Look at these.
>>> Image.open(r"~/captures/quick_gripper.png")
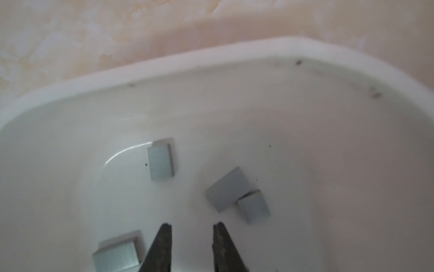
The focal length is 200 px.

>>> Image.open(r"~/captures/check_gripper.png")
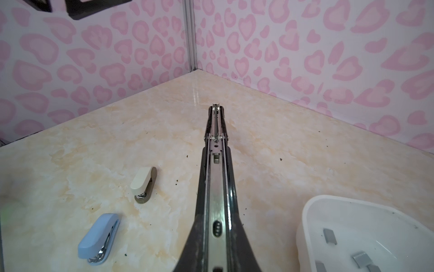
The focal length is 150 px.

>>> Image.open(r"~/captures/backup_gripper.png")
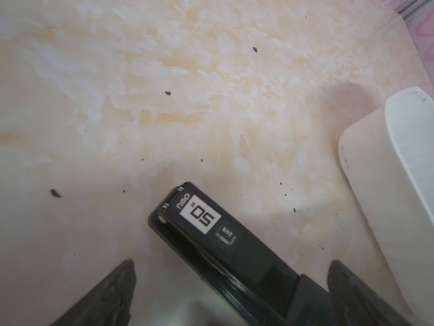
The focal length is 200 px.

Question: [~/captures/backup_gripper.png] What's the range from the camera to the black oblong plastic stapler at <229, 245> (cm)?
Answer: ~11.4 centimetres.

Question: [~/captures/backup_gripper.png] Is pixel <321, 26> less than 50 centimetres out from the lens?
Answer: Yes.

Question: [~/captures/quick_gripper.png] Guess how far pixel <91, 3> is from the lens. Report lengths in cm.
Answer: ~12.6 centimetres.

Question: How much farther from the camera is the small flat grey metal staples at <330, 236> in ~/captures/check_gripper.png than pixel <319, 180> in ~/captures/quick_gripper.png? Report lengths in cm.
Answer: 11.8 centimetres.

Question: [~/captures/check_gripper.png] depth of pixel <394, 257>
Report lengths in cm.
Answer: ~21.7 centimetres.

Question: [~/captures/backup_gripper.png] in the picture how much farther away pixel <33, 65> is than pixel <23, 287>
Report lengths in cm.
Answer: ~2.7 centimetres.

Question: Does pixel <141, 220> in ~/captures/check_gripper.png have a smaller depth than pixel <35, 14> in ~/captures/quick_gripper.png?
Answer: No.

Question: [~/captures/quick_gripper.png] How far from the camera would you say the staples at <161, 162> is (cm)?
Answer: ~11.6 centimetres.

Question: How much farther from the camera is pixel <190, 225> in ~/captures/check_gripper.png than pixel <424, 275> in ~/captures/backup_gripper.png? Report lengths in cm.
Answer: 7.1 centimetres.

